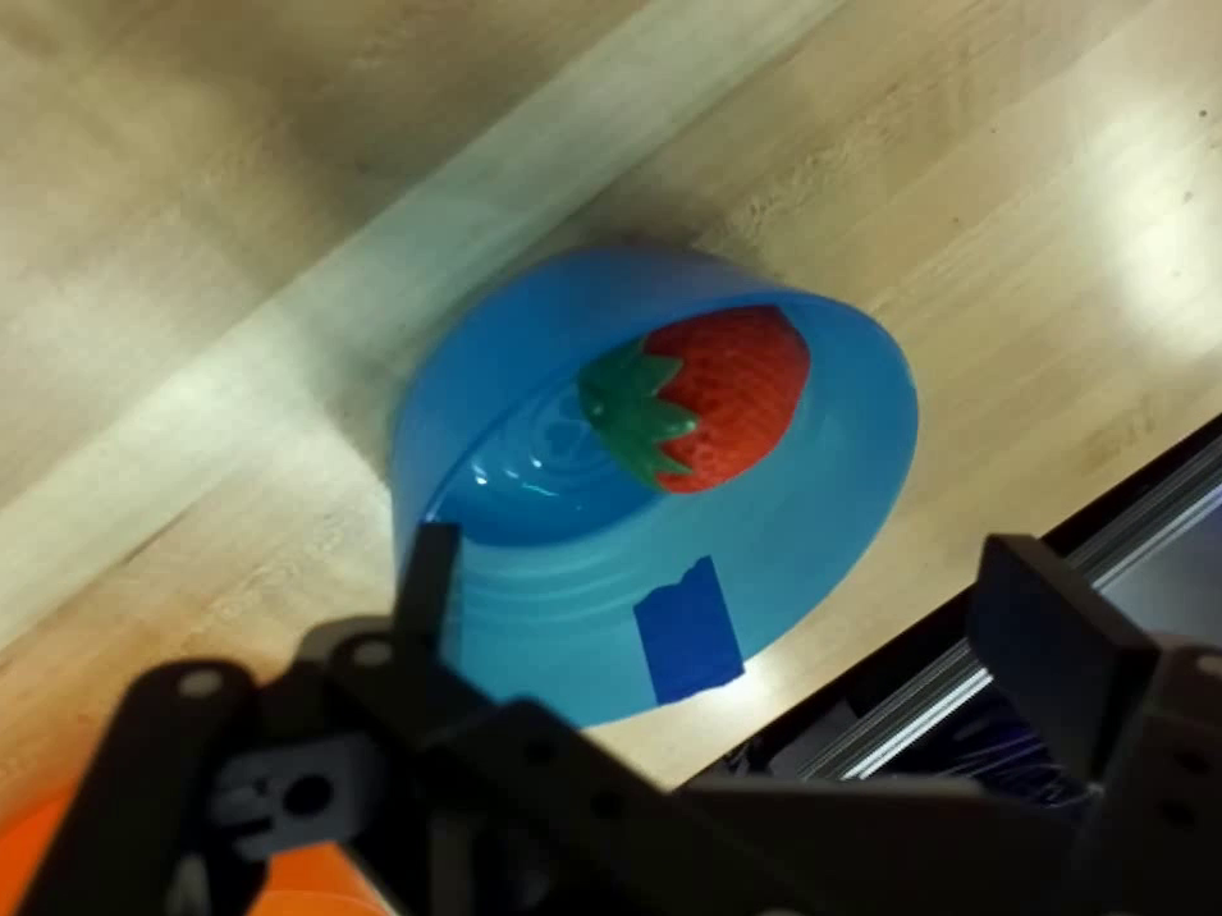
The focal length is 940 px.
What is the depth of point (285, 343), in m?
0.188
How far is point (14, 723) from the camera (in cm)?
22.3
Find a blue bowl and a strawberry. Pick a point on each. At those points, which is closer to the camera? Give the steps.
Blue bowl: at (631, 586), depth: about 25.3 cm
Strawberry: at (687, 394), depth: about 18.2 cm
Comparison: 18.2 < 25.3
Closer: strawberry
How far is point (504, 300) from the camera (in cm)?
18.8
